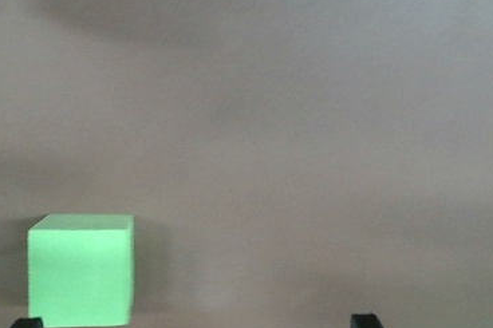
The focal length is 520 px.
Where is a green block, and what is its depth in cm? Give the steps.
Position in the image: (81, 269)
Edge pixels: (27, 271), (133, 271)
Size in the image = 133 − 27 = 106 px
Physical size ≈ 6.2 cm
Depth = focal length × physical size ÷ size in the image = 520 × 6.2 ÷ 106 = 30.4 cm
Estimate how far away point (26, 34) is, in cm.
34.6
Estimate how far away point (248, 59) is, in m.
0.36
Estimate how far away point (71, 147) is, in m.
0.36
